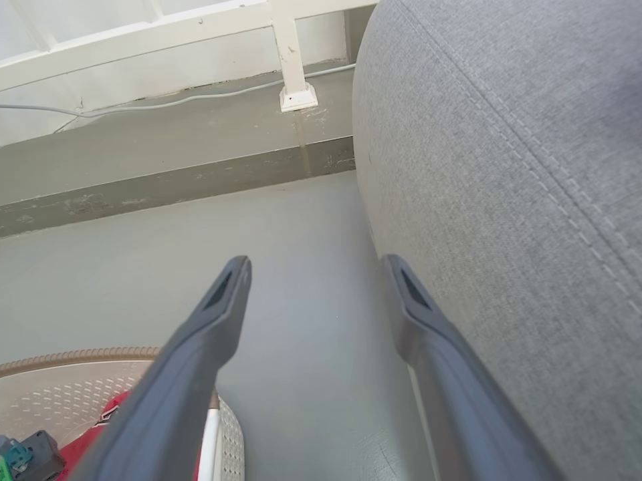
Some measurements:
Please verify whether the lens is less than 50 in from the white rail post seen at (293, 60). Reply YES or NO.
YES
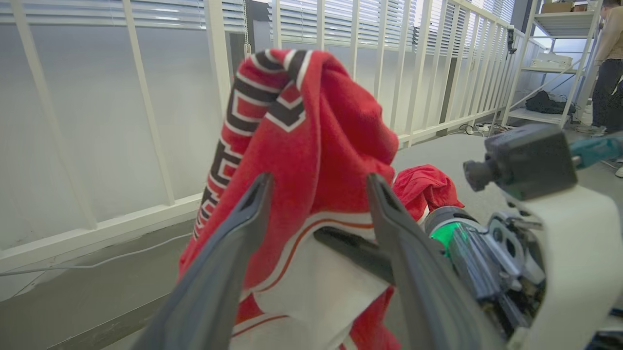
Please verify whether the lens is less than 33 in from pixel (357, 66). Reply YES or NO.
NO
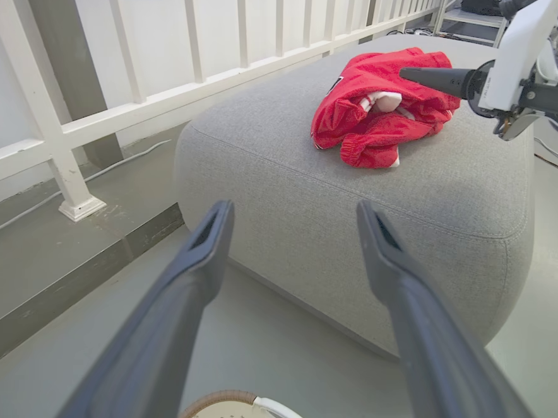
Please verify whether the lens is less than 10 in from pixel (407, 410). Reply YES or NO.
NO
